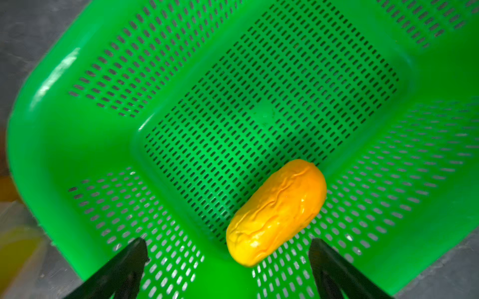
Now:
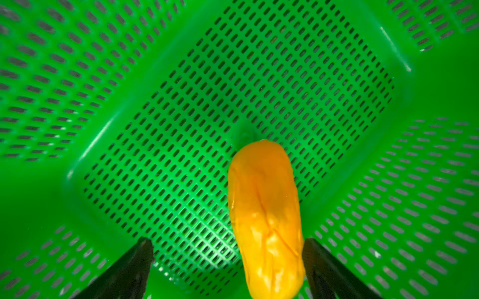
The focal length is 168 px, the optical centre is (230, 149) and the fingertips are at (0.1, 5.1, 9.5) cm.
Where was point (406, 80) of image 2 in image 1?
[409, 74]
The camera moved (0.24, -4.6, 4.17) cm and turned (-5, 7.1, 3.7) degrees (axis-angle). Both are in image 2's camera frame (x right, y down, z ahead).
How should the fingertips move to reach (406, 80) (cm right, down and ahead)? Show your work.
Same point in image 1: (409, 74)
Lens distortion: small
Corrected for the turn = (409, 74) rotated by (5, -7.1, -3.7) degrees = (371, 55)
Parallax in x = 371 − 406 = -35 px
Pixels from centre = 371 − 230 = 141 px
Depth = (focal length × move right − pixels from centre × move ahead) ÷ parallax = (168 × 0.24 − 141 × 4.17) ÷ (-35) = (40.32 − 587.97) ÷ (-35) = -547.65 ÷ (-35) = 15.6 cm
Right of the camera ≈ 16.4 cm
Down from the camera ≈ -6.1 cm
Offset = (right, down, depth) − fingertips = (16.4, -6.1, 15.6) − (0.1, 5.1, 9.5) = (16.3, -11.2, 6.1) cm
Is that point where the fingertips would close? no
